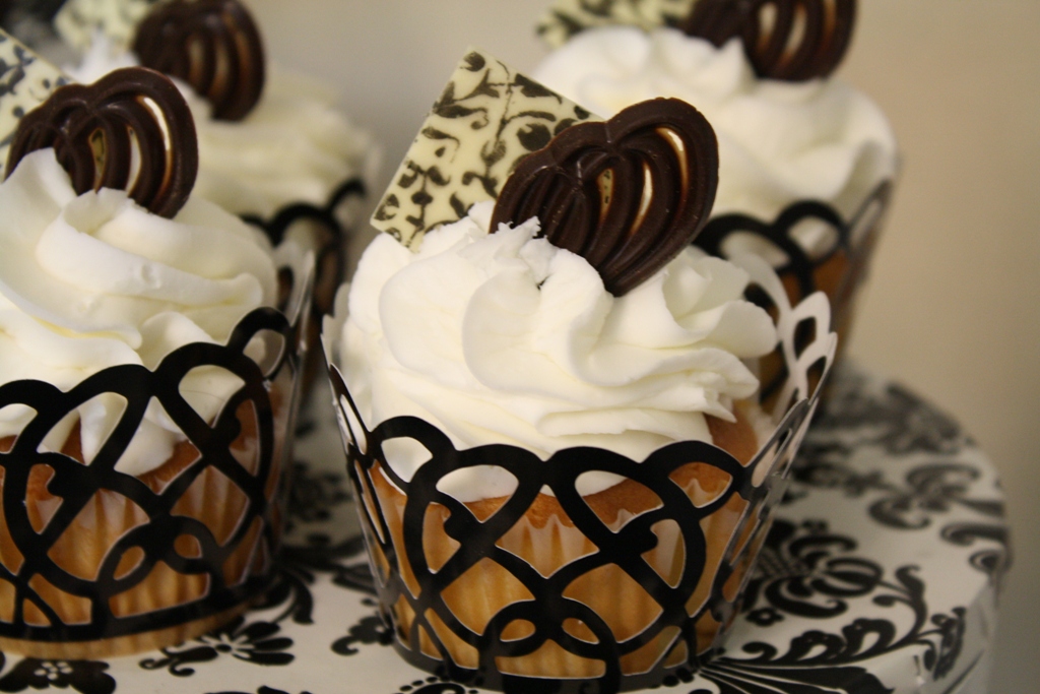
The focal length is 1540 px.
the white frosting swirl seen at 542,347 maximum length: 67 mm
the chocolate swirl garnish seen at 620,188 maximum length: 38 mm
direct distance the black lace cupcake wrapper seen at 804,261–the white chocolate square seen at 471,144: 95 mm
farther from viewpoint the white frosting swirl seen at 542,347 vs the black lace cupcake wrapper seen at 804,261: the black lace cupcake wrapper
